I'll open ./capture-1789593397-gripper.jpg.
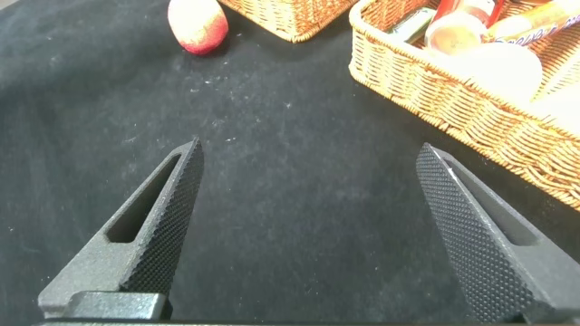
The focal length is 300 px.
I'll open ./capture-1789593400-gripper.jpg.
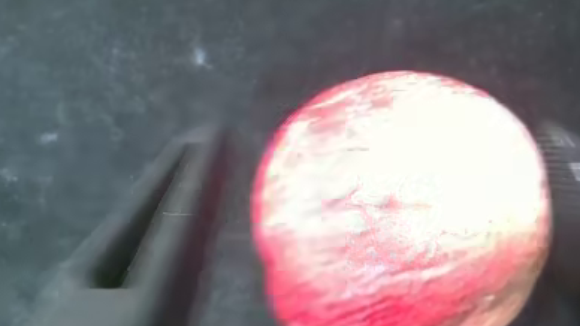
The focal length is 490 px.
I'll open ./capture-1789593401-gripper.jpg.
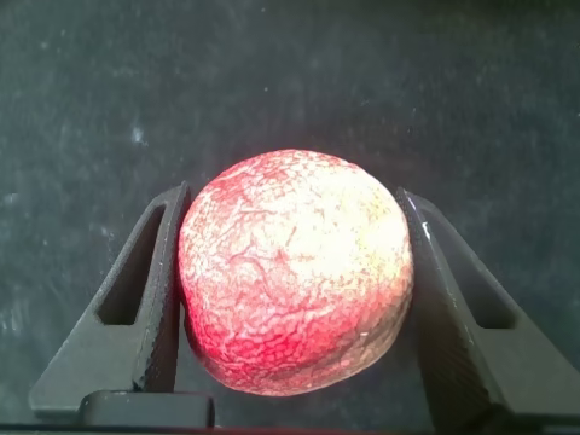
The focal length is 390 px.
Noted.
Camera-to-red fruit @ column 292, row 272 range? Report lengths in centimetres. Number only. 9.0
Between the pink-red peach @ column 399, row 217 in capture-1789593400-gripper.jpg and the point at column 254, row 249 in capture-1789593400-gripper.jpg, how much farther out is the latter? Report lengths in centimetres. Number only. 5.8
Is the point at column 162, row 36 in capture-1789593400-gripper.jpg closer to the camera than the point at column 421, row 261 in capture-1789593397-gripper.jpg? Yes.
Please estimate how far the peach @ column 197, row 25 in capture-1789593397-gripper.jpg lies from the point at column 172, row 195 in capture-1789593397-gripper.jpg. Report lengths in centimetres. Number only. 32.3
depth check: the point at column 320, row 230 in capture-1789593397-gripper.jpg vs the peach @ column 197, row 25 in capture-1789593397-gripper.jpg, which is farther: peach @ column 197, row 25 in capture-1789593397-gripper.jpg
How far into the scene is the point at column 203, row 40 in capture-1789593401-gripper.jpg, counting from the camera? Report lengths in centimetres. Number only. 14.0
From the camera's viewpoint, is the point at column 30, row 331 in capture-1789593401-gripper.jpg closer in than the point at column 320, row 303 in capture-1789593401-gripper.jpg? No.
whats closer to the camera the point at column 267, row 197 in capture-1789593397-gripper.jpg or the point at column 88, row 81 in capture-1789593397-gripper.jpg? point at column 267, row 197 in capture-1789593397-gripper.jpg
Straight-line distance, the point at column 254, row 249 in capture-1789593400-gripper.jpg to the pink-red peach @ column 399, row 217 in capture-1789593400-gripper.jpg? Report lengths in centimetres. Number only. 6.8
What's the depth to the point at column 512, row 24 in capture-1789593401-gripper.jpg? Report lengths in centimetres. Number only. 14.9
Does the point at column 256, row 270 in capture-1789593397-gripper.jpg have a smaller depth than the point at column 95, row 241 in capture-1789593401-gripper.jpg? No.
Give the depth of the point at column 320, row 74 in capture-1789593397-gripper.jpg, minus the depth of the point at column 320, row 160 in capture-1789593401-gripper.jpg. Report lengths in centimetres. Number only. 23.2
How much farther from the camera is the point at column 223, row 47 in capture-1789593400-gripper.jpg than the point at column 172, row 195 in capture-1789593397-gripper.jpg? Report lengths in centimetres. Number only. 5.6
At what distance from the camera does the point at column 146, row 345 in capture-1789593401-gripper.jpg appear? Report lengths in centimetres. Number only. 7.7
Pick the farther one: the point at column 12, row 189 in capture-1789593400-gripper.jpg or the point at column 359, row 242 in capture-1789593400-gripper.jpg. point at column 12, row 189 in capture-1789593400-gripper.jpg
